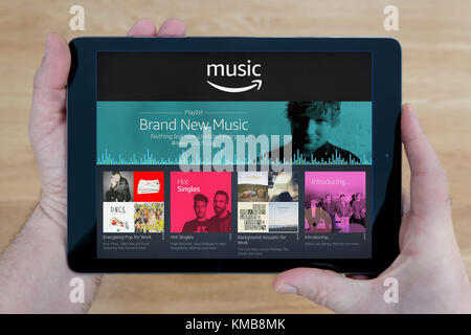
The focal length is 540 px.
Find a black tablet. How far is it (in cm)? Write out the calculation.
Location: (233, 154)
Edges: (70, 157), (400, 151)
Span in pixels = sqrt((400 - 70)^2 + (157 - 151)^2) = 330 px
Real span ≈ 23.9 cm
Depth = focal length * real span / span in pixels = 540 * 23.9 / 330 = 39.1 cm
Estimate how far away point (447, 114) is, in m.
0.485
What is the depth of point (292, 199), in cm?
39.3
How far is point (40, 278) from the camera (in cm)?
41.7
